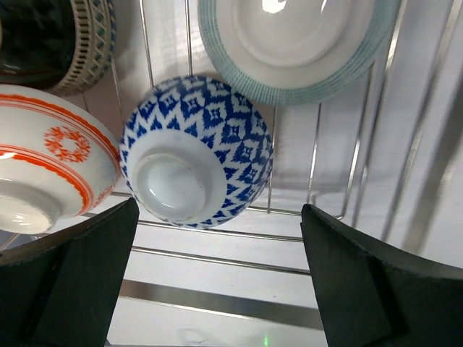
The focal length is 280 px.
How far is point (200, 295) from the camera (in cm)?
33.7
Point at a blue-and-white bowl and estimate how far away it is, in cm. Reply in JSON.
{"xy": [197, 152], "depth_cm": 16.7}
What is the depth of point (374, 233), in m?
0.25
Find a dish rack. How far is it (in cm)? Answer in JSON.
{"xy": [273, 207], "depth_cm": 26.2}
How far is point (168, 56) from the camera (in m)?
0.22
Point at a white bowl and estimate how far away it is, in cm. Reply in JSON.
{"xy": [60, 157], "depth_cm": 17.3}
